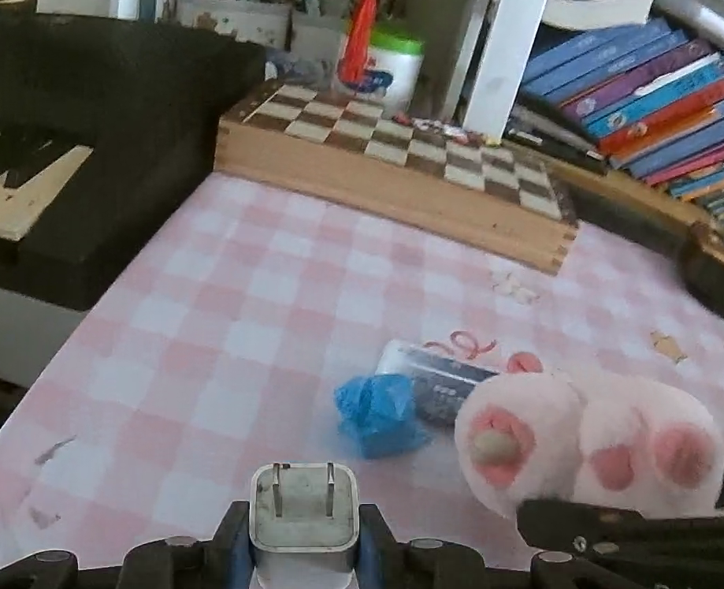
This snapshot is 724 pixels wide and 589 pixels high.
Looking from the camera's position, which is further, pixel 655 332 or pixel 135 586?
pixel 655 332

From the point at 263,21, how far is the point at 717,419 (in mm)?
631

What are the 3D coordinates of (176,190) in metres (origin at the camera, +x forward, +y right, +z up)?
(0.406, -0.131, 0.077)

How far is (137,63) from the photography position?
48.6 centimetres

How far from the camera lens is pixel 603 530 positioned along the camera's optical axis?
15.9 cm

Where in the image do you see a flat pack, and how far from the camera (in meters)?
[436, 378], 0.277 meters

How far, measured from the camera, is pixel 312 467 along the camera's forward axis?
13.3 centimetres

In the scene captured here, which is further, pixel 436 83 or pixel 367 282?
pixel 436 83

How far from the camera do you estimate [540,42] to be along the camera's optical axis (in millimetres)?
581

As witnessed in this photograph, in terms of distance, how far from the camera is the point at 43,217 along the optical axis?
13.20 inches

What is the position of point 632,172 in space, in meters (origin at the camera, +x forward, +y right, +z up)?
(0.631, 0.316, 0.150)

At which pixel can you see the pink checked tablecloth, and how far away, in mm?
(180, 342), 296 mm

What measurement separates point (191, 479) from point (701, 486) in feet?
0.66

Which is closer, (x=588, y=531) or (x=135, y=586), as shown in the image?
(x=135, y=586)

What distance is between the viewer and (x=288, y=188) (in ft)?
1.48

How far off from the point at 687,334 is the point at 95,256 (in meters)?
0.47

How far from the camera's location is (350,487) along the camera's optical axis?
0.430 feet

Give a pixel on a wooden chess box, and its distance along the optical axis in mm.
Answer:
[401, 169], 435 mm

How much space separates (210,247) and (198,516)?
197 millimetres

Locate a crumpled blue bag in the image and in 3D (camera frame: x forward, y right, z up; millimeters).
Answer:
(376, 413), at (244, 7, -50)

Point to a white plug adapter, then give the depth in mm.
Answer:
(302, 520), 125 mm

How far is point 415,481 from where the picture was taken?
0.26 metres
